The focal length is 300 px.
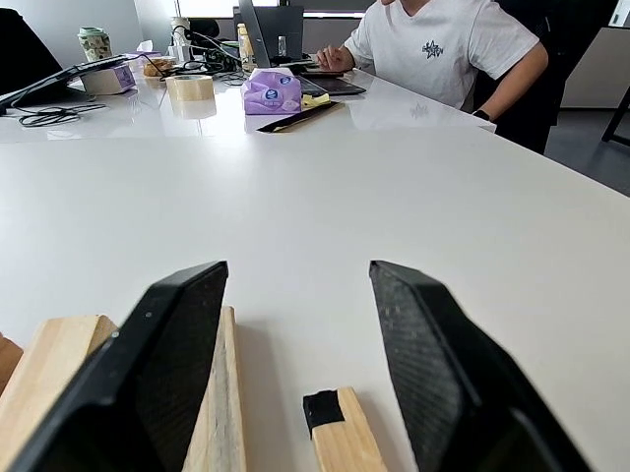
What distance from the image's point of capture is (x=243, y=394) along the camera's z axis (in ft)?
0.47

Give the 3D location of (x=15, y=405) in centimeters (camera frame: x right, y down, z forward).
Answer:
(-12.3, 6.4, 12.1)

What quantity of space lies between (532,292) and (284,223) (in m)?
0.19

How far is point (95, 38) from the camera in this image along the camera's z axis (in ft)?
2.79

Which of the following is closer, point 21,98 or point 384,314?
point 384,314

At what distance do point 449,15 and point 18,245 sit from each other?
1.04 meters

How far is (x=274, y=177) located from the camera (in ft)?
1.15

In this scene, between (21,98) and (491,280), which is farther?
(21,98)

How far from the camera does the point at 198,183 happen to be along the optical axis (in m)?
0.34

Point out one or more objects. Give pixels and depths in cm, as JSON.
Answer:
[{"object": "purple tissue pack", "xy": [272, 92], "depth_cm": 57.8}]

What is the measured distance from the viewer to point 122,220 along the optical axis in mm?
277

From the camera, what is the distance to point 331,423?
0.12 m

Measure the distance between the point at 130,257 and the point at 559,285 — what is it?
31.0cm

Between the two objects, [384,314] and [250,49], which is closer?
[384,314]

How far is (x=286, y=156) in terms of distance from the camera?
40.5 centimetres

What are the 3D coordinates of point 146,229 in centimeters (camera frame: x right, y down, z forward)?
(-14.5, -2.1, 26.4)

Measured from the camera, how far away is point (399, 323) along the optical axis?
7.8 centimetres

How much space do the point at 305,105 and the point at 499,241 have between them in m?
0.53
